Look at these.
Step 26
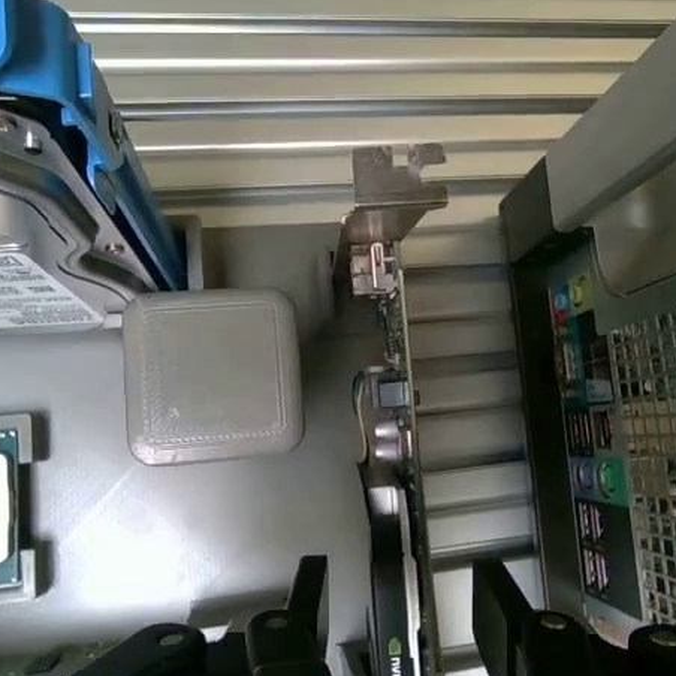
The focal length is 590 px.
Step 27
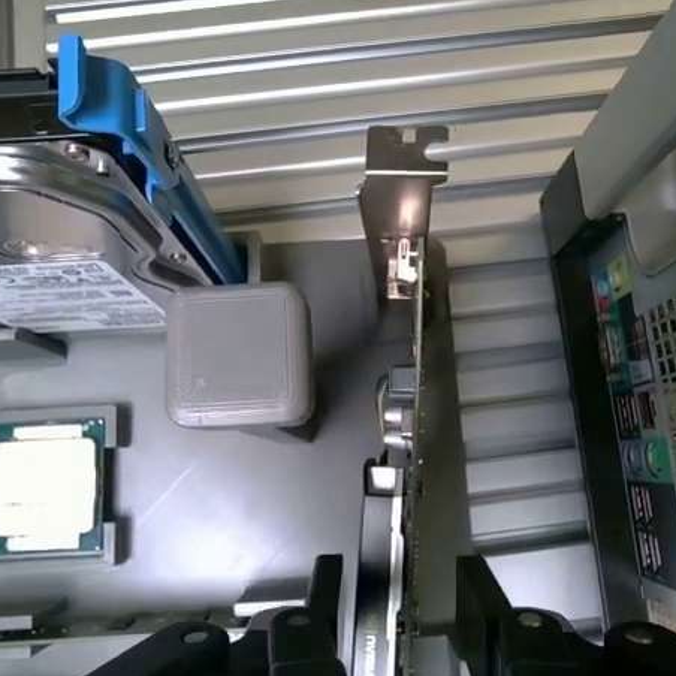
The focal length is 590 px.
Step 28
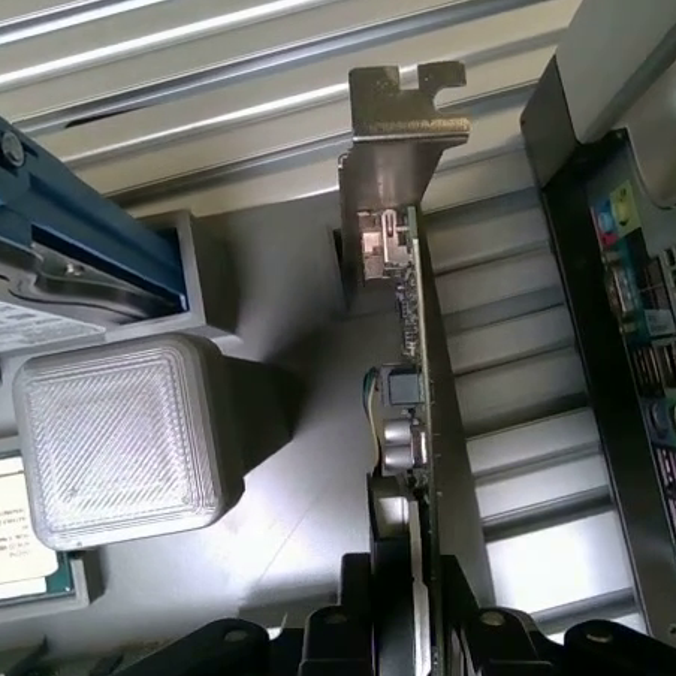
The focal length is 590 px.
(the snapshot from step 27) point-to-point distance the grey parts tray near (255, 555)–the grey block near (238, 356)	15.4 cm
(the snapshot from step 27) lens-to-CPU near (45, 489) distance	23.3 cm
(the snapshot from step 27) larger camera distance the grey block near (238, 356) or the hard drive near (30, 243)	the hard drive
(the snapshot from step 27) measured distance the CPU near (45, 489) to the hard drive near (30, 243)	12.5 cm
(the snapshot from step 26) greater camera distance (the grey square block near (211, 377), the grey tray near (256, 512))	the grey tray
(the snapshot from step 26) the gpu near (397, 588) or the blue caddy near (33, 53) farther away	the gpu
